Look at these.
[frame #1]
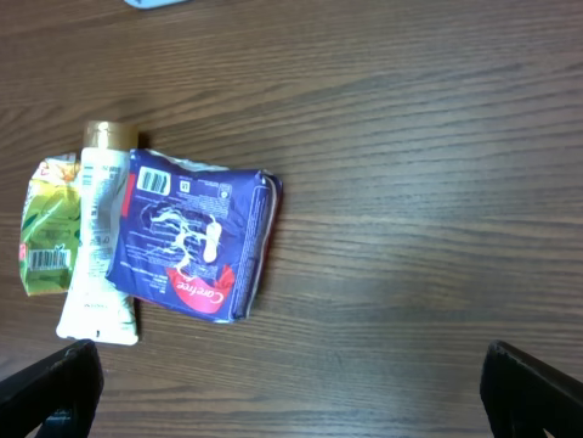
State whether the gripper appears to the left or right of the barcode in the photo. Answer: Right.
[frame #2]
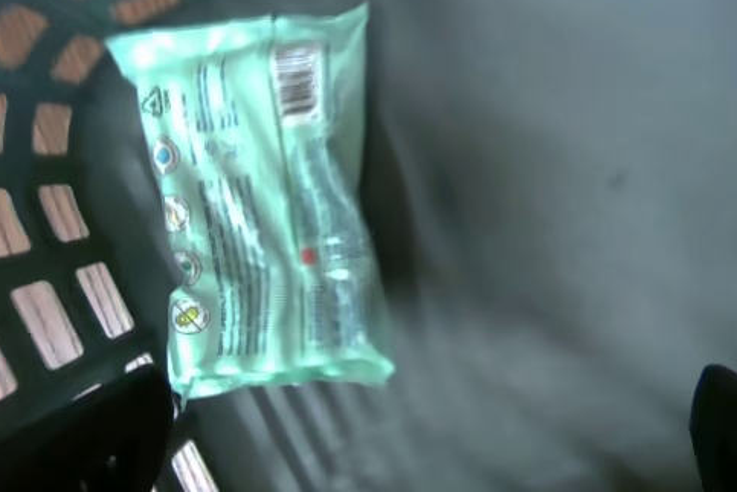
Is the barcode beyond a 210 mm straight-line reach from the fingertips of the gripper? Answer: No.
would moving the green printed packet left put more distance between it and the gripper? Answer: Yes.
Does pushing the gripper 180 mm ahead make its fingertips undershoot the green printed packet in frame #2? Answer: No.
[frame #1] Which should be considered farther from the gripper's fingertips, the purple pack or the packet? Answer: The packet.
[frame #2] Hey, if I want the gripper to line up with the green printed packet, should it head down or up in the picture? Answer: Up.
